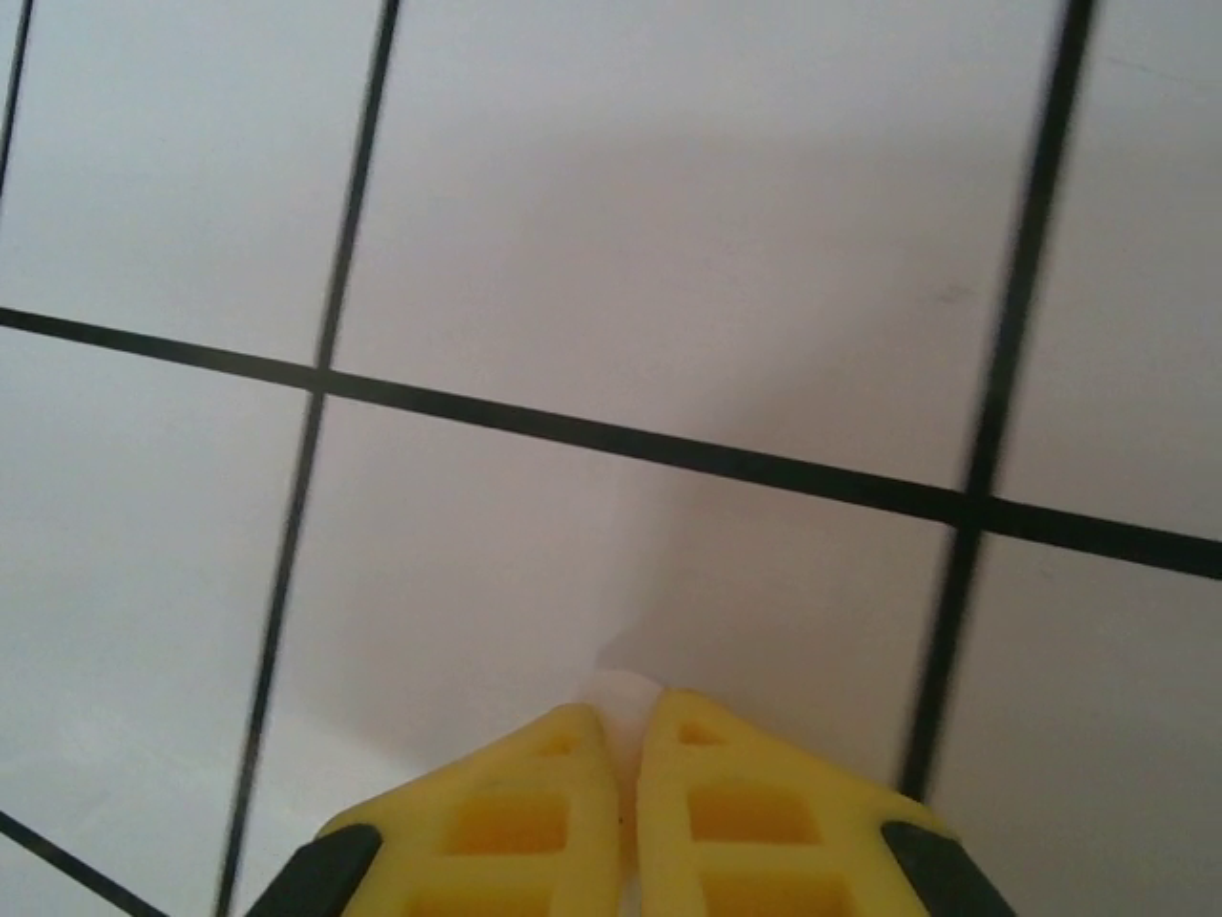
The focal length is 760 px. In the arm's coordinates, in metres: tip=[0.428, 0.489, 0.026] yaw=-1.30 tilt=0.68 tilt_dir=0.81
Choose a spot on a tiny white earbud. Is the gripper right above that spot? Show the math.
Tiny white earbud: pixel (623, 690)
Where the gripper would land: (649, 730)
Offset right in the image ≈ -0.003 m
Offset up in the image ≈ 0.005 m
Image right, in the arm's axes = (cos(yaw), sin(yaw)) = (cos(-1.30), sin(-1.30)) = (0.267, -0.964)
Image up, in the arm's axes = (-sin(yaw), cos(yaw)) = (0.964, 0.267)
Move = offset right · image right + offset up · image up = -0.003 · (0.267, -0.964) + 0.005 · (0.964, 0.267) = (0.004, 0.004) m
New position = tip + move = (0.428, 0.489) + (0.004, 0.004) = (0.432, 0.493) m
Distance to move = √(0.004² + 0.004²) = 0.006 m
Lined up (within 0.02 m)? 0.006 < 0.02, so yes
